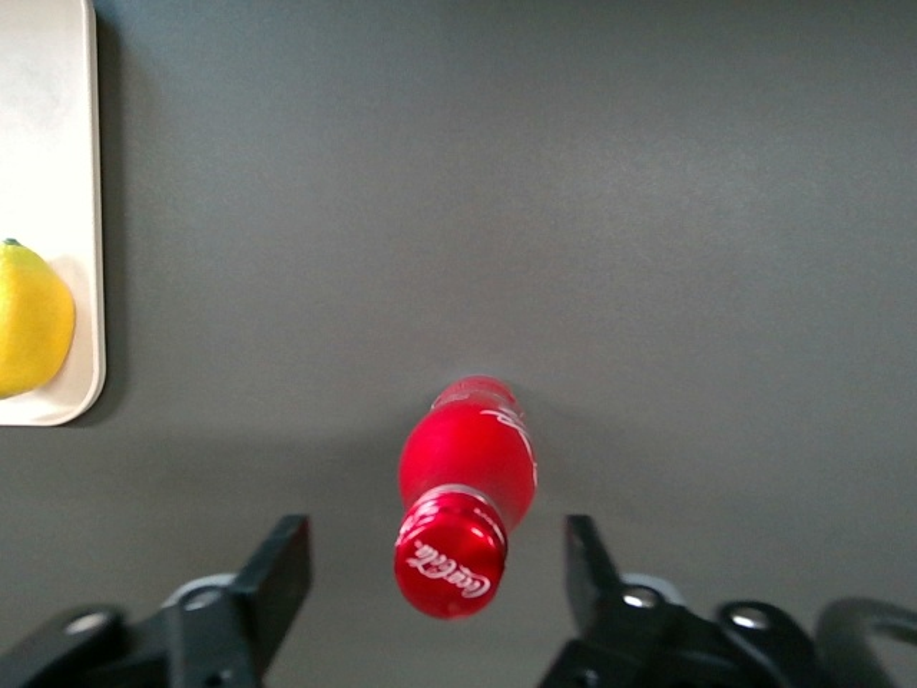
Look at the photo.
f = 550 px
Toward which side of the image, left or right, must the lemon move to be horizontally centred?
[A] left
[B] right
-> B
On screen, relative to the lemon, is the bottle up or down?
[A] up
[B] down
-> B
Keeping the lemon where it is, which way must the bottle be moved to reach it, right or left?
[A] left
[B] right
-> A
